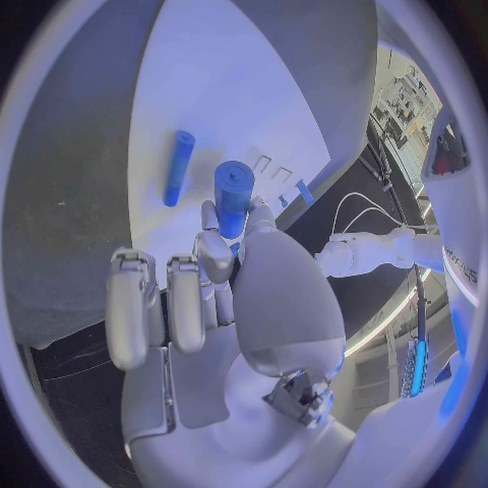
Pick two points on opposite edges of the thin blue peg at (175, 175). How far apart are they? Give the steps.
Actual size ≈ 4.8 cm
Edge pixels: (168, 205), (186, 132)
Apparent size = √((186 - 168)² + (205 - 132)²) = 75 px
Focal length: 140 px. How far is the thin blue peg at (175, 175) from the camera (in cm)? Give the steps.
Depth = focal length · actual size / apparent size = 140 · 4.8 / 75 = 9.0 cm
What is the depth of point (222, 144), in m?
0.105
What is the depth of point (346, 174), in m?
0.555
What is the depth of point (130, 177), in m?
0.076
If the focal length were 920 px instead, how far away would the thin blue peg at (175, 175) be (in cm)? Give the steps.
Depth = focal length · actual size / apparent size = 920 · 4.8 / 75 = 58.9 cm
